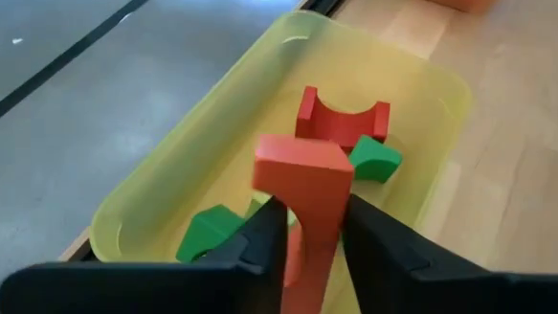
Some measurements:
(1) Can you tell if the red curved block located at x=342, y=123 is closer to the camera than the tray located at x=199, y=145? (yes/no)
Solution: No
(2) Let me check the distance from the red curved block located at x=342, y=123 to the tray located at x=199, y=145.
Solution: Roughly 101 millimeters
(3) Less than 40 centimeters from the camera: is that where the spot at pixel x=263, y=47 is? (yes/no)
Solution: Yes
